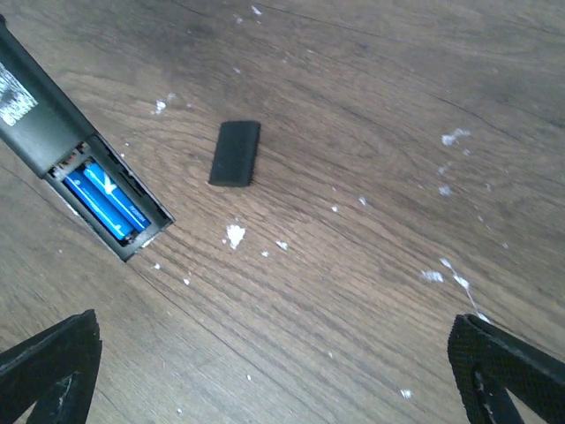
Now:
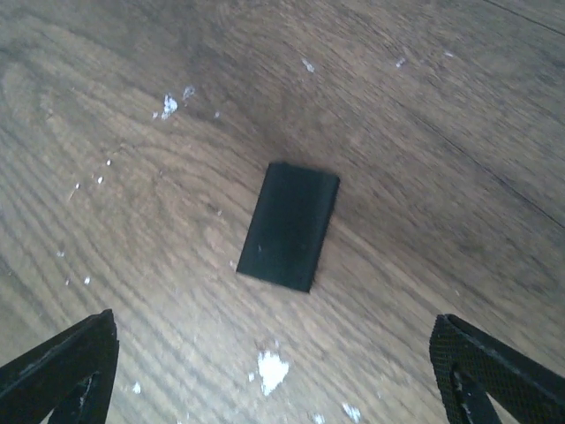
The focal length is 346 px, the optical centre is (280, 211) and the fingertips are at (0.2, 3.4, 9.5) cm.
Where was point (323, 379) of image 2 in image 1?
[264, 231]
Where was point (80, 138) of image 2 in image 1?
[107, 134]
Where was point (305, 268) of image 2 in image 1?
[245, 172]
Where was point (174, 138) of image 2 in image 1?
[165, 122]
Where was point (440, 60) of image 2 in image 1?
[305, 55]
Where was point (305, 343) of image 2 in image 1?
[252, 214]
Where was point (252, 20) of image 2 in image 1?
[203, 52]
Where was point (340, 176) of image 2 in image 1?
[260, 122]
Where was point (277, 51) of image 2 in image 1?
[219, 66]
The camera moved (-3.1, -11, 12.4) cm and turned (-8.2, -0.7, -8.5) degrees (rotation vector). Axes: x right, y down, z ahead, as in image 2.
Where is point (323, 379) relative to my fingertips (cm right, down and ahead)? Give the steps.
Match in image 1: (264, 231)
Lens distortion: small
With the camera's turn undone = (264, 231) rotated by (8.2, 0.7, 8.5) degrees = (269, 179)
Disparity in y = 179 - 379 = -200 px
Pixels from centre = 179 - 211 = -32 px
Depth = (focal length * move down - pixels from centre * move ahead) / disparity = (346 * (-11) - (-32) * 12.4) / (-200) = (-3806 - (-396.8)) / (-200) = -3409.2 / (-200) = 17.0 cm
Right of the camera = (x - centre x) * depth / focal length = (323 - 280) * 17.0 / 346 = 2.1 cm
Down from the camera = (y - centre y) * depth / focal length = (379 - 211) * 17.0 / 346 = 8.3 cm
From the fingertips = (right, down, depth) - fingertips = (2.1, 8.3, 17.0) - (0.2, 3.4, 9.5) = (1.9, 4.9, 7.5) cm
Between the fingers? no
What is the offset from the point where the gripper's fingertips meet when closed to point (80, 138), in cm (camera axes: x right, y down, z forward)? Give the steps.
Match in image 1: (107, 134)
Lens distortion: small
With the camera's turn undone = (107, 134) rotated by (8.2, 0.7, 8.5) degrees = (121, 55)
Disparity in y = 55 - 138 = -83 px
Pixels from centre = 55 - 211 = -156 px
Depth = (focal length * move down - pixels from centre * move ahead) / disparity = (346 * (-11) - (-156) * 12.4) / (-83) = (-3806 - (-1934.4)) / (-83) = -1871.6 / (-83) = 22.5 cm
Right of the camera ~ -13.2 cm
Down from the camera ~ -4.9 cm
From the fingertips = (right, down, depth) - fingertips = (-13.2, -4.9, 22.5) - (0.2, 3.4, 9.5) = (-13.4, -8.3, 13.0) cm
Between the fingers? no
